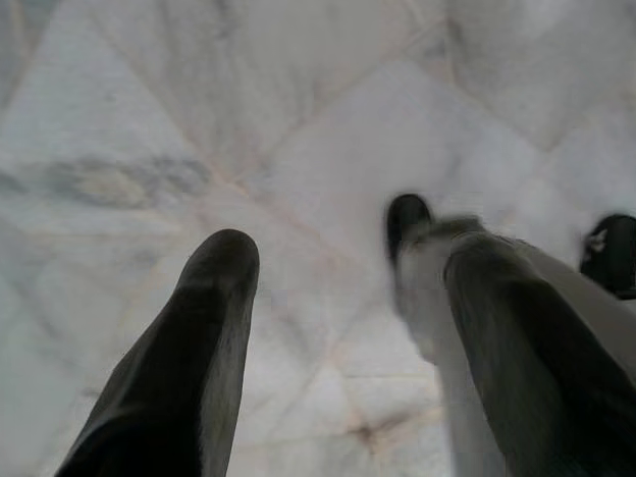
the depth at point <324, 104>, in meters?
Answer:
Around 0.592 m.
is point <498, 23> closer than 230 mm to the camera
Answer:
No.
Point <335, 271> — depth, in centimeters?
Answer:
Around 62.6 cm.
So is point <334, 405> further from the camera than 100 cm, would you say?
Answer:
No.
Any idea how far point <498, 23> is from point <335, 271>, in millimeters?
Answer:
Around 414 mm.
